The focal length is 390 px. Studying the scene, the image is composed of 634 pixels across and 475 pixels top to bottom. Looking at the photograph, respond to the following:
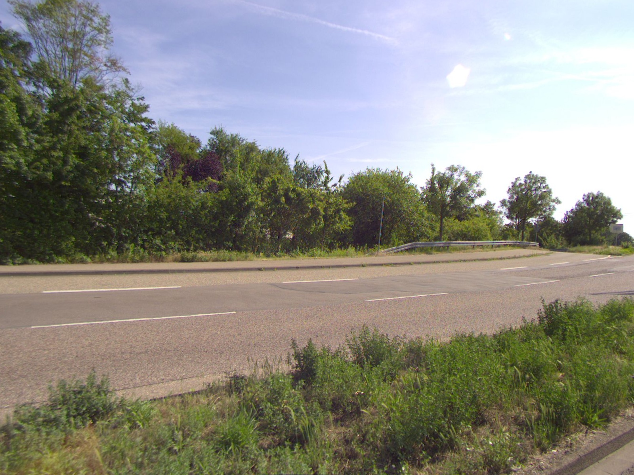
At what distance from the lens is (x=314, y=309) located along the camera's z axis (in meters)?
7.23

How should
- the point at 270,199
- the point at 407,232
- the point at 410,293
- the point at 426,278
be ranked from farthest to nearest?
the point at 407,232, the point at 270,199, the point at 426,278, the point at 410,293

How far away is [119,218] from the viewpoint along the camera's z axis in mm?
15756

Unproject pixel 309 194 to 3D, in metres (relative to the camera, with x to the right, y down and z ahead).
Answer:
(-0.44, -2.22, 21.27)

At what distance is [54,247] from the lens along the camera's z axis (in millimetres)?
14239

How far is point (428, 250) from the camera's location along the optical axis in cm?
2652

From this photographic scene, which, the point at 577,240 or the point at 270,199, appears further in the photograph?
the point at 577,240

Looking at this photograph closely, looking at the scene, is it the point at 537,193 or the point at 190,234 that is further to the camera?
the point at 537,193

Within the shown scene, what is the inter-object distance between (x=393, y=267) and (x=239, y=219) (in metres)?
7.50

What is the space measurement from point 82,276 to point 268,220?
42.3ft

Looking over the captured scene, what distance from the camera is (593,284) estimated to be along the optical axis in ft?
39.7

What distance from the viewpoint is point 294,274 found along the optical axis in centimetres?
1315

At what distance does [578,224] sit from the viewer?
196 feet

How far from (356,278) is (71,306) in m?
7.96

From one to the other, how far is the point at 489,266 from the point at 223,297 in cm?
1393

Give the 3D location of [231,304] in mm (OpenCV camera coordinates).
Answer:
(-1617, 1218, 7307)

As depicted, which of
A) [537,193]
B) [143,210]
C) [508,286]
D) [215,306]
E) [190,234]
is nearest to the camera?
[215,306]

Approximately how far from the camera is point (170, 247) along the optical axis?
16.6m

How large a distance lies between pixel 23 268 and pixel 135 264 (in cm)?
324

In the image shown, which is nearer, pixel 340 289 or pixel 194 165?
pixel 340 289

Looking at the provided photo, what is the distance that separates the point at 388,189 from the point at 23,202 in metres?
23.6

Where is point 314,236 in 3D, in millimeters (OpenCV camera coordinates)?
(-218, -47, 26475)

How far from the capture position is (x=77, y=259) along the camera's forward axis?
46.9 ft
